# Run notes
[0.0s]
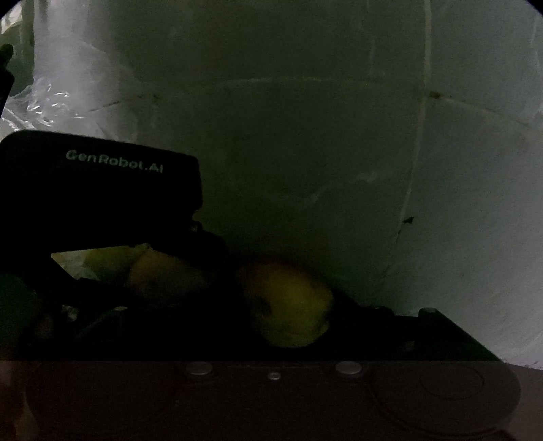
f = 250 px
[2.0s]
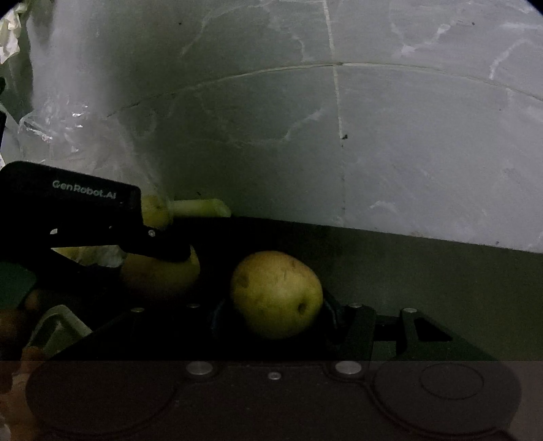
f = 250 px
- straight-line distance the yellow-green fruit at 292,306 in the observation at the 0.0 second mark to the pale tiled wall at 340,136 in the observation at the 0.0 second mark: 3.0 in
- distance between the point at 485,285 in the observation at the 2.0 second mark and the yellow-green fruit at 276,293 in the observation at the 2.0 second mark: 6.9 in
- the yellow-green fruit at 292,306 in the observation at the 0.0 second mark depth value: 4.4 in
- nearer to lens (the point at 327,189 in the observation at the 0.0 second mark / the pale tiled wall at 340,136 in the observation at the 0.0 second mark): the pale tiled wall at 340,136 in the observation at the 0.0 second mark
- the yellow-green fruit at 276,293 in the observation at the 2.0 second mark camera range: 4.3 in
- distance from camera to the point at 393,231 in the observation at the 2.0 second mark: 8.3 in
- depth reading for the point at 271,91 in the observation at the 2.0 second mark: 6.6 in
